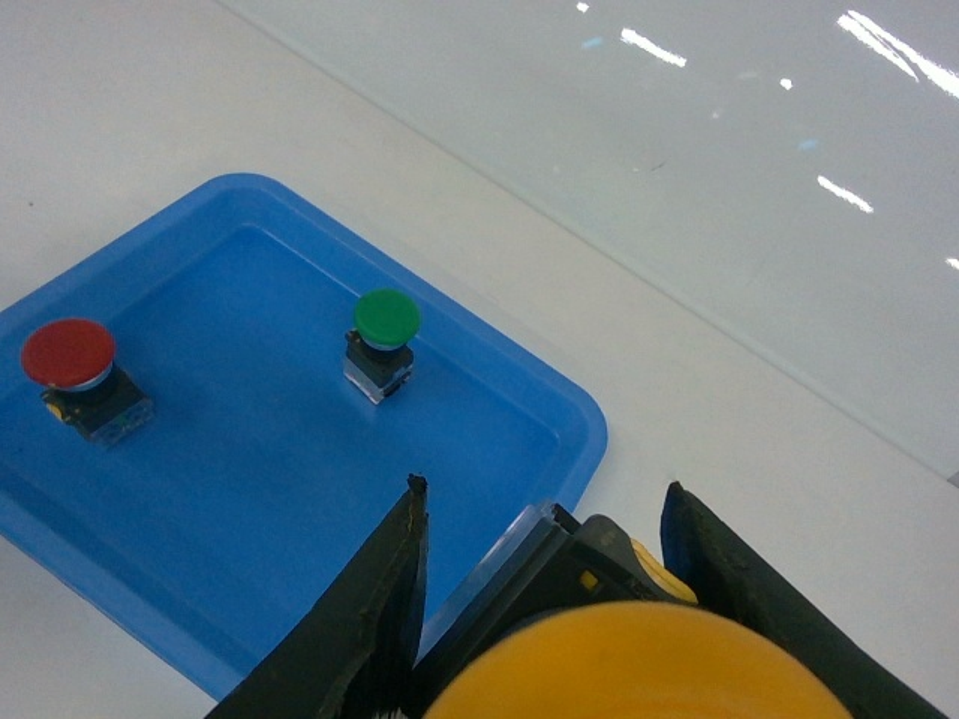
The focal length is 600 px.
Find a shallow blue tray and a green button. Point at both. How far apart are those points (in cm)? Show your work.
Shallow blue tray: pixel (204, 531), depth: about 32.0 cm
Green button: pixel (384, 315), depth: about 33.3 cm
Difference across the image: about 15.1 cm
Depth difference = 33.3 - 32.0 = 1.3 cm
Straight-line distance = sqrt(difference across the image^2 + depth difference^2) = sqrt(15.1^2 + 1.3^2) = 15.2 cm
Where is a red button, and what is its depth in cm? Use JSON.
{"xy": [68, 352], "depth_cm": 28.0}
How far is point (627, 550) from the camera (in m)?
0.086
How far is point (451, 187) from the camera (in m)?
0.517
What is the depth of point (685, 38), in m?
0.444
